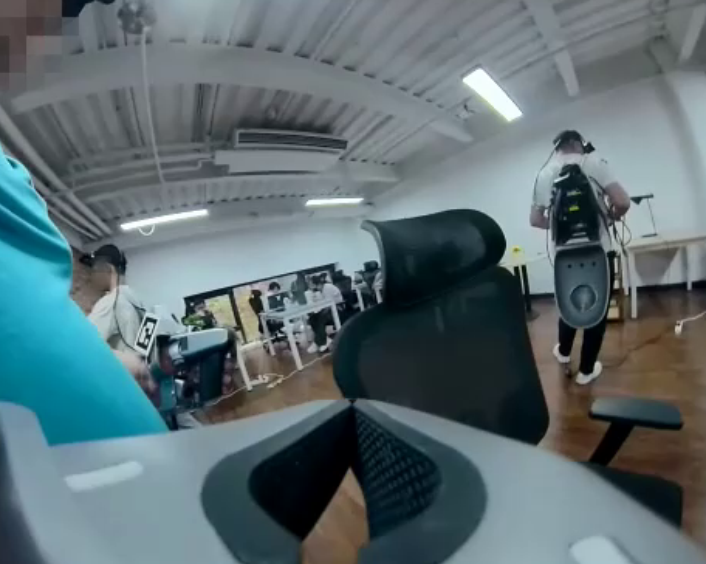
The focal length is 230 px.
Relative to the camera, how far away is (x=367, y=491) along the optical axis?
0.09 meters

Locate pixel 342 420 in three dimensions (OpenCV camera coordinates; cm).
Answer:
(-0.5, 6.2, 9.7)

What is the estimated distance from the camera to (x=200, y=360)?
10.21 inches

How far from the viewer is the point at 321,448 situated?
0.08 metres

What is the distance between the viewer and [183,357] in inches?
10.02

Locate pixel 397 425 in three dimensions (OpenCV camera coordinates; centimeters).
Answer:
(1.7, 5.7, 8.4)

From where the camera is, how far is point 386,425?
8.4 centimetres

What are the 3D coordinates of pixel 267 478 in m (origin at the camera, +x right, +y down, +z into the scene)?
(-0.027, 0.061, 0.058)

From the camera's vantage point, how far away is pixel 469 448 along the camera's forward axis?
6.5 cm

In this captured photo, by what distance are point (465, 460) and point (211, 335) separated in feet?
0.95

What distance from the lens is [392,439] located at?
7.7 centimetres

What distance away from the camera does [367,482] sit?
0.09 m

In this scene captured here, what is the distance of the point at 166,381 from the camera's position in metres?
0.26
